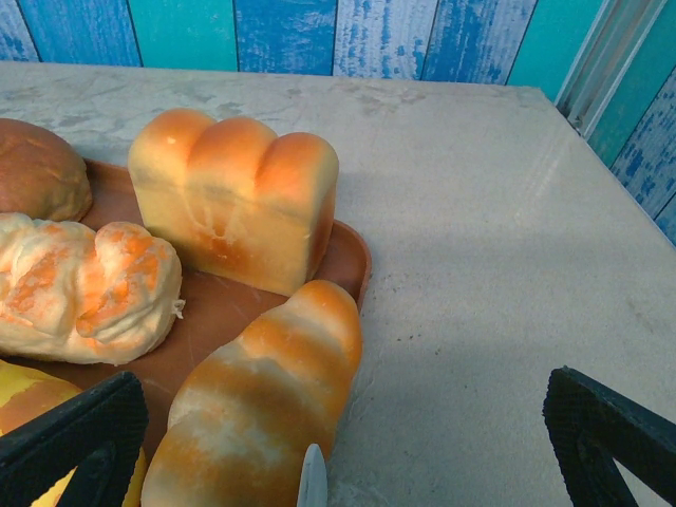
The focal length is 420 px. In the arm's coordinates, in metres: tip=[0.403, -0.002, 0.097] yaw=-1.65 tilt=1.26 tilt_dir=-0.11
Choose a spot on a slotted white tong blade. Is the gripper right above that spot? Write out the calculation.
Slotted white tong blade: at (313, 491)
Spot straight below the gripper: (330, 462)
Offset right in the image ≈ -0.005 m
Offset up in the image ≈ -0.009 m
Image right, in the arm's axes = (cos(yaw), sin(yaw)) = (cos(-1.65), sin(-1.65)) = (-0.079, -0.997)
Image up, in the arm's axes = (-sin(yaw), cos(yaw)) = (0.997, -0.079)
Move = offset right × image right + offset up × image up = -0.005 × (-0.079, -0.997) + (-0.009) × (0.997, -0.079) = (-0.009, 0.006) m
Target = tip + move = (0.403, -0.002) + (-0.009, 0.006) = (0.394, 0.004) m
Distance to move = √((-0.009)² + 0.006²) = 0.011 m
Lined up (within 0.02 m)? 0.011 < 0.02, so yes
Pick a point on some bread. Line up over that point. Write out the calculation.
Bread: at (249, 192)
Spot straight below the gripper: (330, 462)
Offset right in the image ≈ -0.039 m
Offset up in the image ≈ 0.098 m
Image right, in the arm's axes = (cos(yaw), sin(yaw)) = (cos(-1.65), sin(-1.65)) = (-0.079, -0.997)
Image up, in the arm's axes = (-sin(yaw), cos(yaw)) = (0.997, -0.079)
Move = offset right × image right + offset up × image up = -0.039 × (-0.079, -0.997) + 0.098 × (0.997, -0.079) = (0.101, 0.031) m
Target = tip + move = (0.403, -0.002) + (0.101, 0.031) = (0.504, 0.029) m
Distance to move = √(0.101² + 0.031²) = 0.106 m
Lined up already (within 0.02 m)? 0.106 ≥ 0.02, so no
